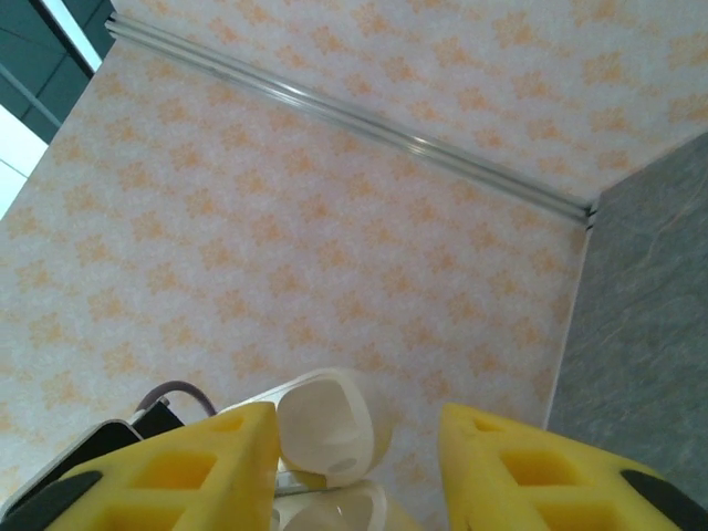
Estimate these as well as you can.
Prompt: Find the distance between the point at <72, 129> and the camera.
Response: 0.755 m

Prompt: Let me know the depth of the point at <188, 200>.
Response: 0.751 m

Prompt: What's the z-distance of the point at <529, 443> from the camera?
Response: 0.072 m

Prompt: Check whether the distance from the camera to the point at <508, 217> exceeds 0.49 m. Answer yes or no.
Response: yes

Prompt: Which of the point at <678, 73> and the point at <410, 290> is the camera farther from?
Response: the point at <410, 290>

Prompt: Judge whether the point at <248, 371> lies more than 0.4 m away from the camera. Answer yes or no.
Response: yes

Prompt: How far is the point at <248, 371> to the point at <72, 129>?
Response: 0.527 m

